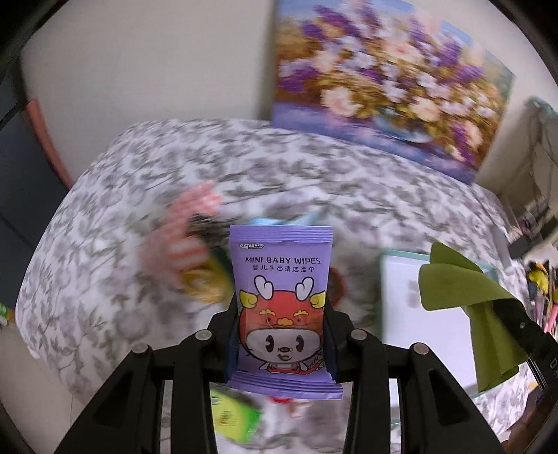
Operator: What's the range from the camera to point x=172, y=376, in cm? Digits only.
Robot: 6
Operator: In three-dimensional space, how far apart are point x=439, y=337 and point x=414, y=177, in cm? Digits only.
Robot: 36
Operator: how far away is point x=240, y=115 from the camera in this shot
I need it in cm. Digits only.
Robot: 52
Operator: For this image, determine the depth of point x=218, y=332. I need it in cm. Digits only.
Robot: 8
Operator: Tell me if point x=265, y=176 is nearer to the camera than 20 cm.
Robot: no
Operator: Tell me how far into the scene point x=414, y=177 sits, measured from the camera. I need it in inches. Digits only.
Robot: 16
